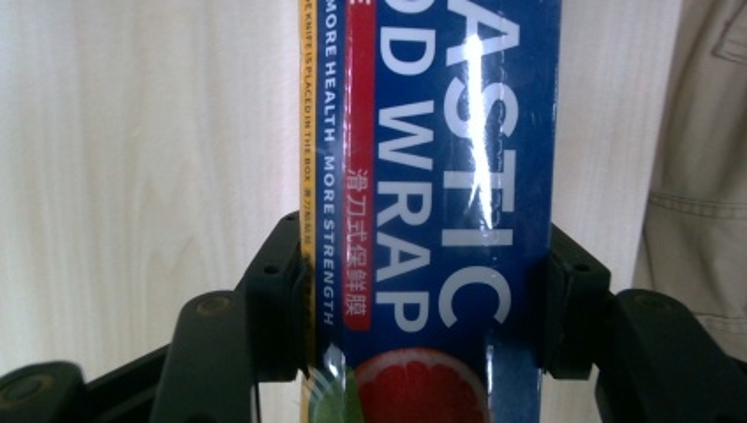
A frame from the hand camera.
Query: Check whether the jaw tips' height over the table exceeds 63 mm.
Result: Yes.
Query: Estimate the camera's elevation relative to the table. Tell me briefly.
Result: The camera is at 196 mm.
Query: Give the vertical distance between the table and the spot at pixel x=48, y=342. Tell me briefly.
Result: Its height is 0 mm.
